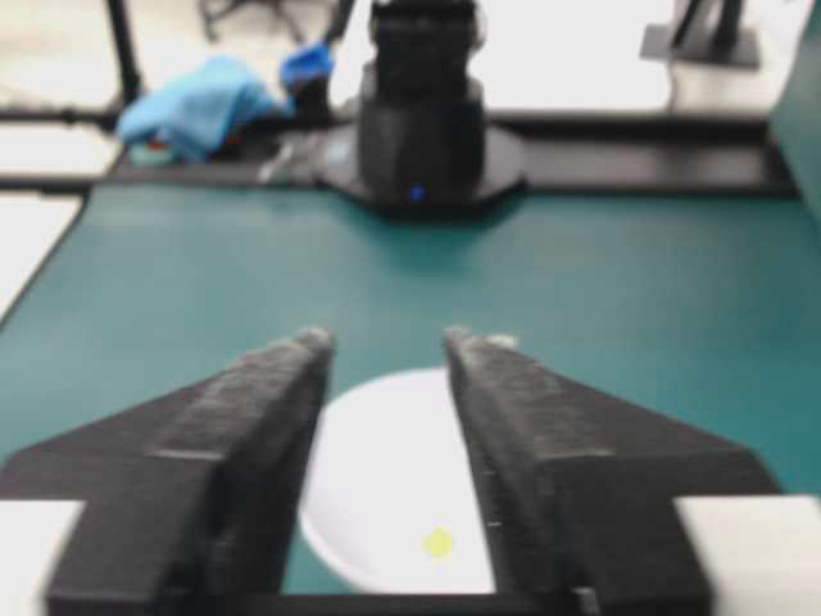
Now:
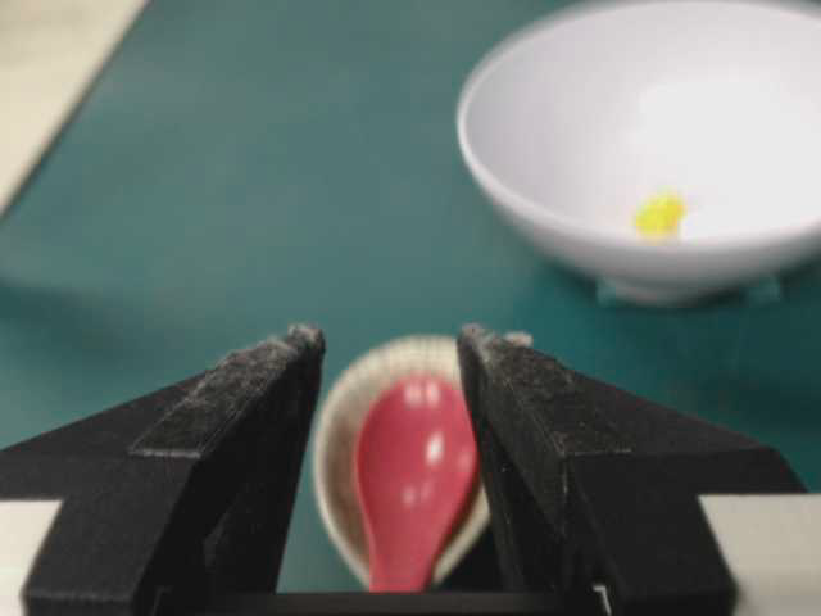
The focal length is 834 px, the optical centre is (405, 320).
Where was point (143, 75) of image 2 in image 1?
[34, 342]
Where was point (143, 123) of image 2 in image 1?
[31, 394]
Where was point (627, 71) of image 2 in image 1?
[424, 418]
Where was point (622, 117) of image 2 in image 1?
[419, 453]
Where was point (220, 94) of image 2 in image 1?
[102, 372]
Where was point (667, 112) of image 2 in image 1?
[451, 452]
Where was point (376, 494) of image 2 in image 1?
out of view
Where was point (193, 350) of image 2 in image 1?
out of view
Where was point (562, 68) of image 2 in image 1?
[376, 416]
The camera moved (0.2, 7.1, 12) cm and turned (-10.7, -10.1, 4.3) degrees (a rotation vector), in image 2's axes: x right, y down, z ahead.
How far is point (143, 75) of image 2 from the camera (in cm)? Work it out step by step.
Match in image 1: (34, 342)
Lens distortion: small
Without the rotation = (34, 342) rotated by (10.7, 10.1, -4.3) degrees = (193, 209)
Disparity in y = 209 - 75 = 134 px
Pixels from centre = 209 - 320 = -111 px
Depth = (focal length * move down - pixels from centre * move ahead) / disparity = (834 * 7.1 - (-111) * 12) / 134 = (5921.4 - (-1332)) / 134 = 7253.4 / 134 = 54.1 cm
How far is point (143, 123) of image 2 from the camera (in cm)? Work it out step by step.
Match in image 1: (31, 394)
Lens distortion: small
Without the rotation = (31, 394) rotated by (10.7, 10.1, -4.3) degrees = (197, 259)
Disparity in y = 259 - 123 = 136 px
Pixels from centre = 259 - 320 = -61 px
Depth = (focal length * move down - pixels from centre * move ahead) / disparity = (834 * 7.1 - (-61) * 12) / 136 = (5921.4 - (-732)) / 136 = 6653.4 / 136 = 48.9 cm
